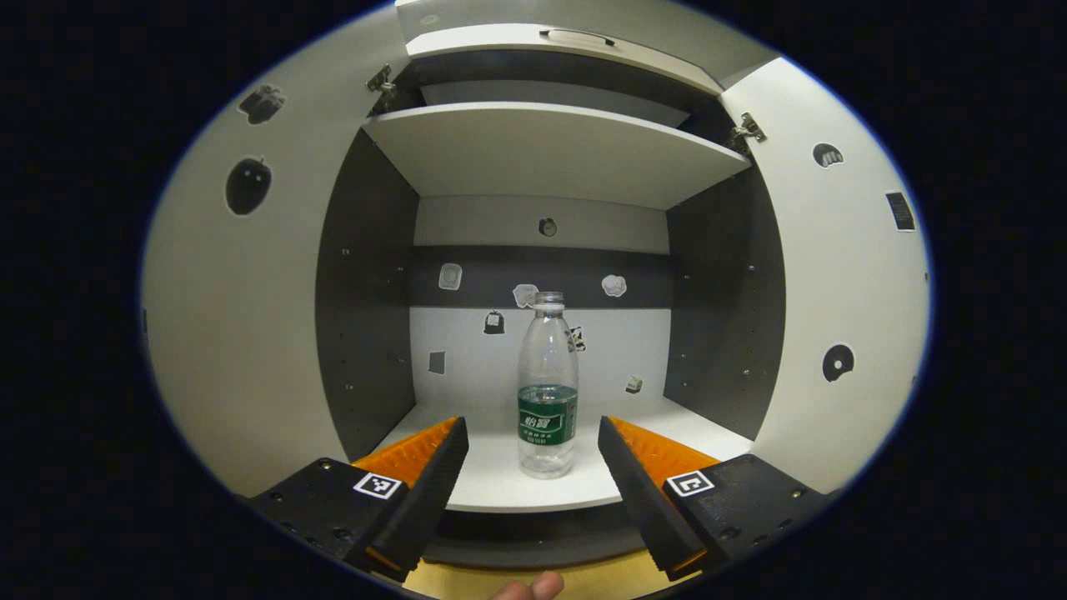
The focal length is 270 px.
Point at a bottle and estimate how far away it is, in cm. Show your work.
Position in the image: (546, 355)
Endpoints: (518, 385), (578, 385)
Span in pixels = 578 - 518 = 60 px
Physical span ≈ 5.8 cm
Depth = focal length · physical span / span in pixels = 270 · 5.8 / 60 = 26.1 cm
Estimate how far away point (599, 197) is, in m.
0.45
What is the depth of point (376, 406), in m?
0.27
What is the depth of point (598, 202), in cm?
46.3
